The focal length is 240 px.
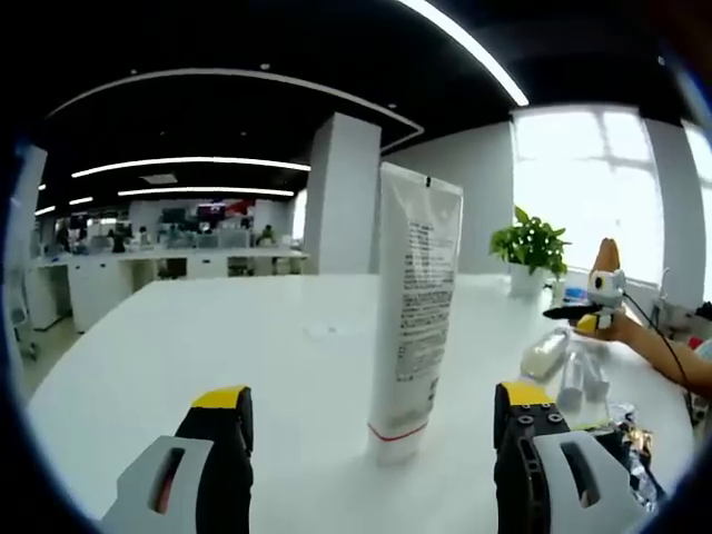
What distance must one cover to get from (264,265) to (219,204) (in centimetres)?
200.0

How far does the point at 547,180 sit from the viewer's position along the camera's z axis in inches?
67.68

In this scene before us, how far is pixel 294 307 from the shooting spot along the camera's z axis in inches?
19.36

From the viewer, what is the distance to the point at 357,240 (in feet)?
9.57

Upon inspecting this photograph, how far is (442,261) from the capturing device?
0.391 ft

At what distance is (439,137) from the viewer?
2.80 m

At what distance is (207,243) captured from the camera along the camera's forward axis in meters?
2.94

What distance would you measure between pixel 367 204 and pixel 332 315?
2.65 meters

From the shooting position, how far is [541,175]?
177.4 centimetres

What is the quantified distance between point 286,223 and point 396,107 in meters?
3.32

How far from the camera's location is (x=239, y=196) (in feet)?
14.48

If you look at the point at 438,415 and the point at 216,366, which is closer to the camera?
the point at 438,415

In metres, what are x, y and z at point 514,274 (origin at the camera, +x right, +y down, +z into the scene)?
(0.594, -0.028, 0.826)

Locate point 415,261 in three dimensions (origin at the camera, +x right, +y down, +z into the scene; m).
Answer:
(0.022, -0.009, 0.109)

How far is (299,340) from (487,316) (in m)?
0.44

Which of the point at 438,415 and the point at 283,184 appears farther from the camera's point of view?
the point at 283,184

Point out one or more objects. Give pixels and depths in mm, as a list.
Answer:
- tall white tube (412, 312): 110 mm
- white table (223, 345): 276 mm
- potted plant (532, 240): 765 mm

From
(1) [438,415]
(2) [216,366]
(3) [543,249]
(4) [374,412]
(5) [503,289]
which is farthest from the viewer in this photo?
(5) [503,289]
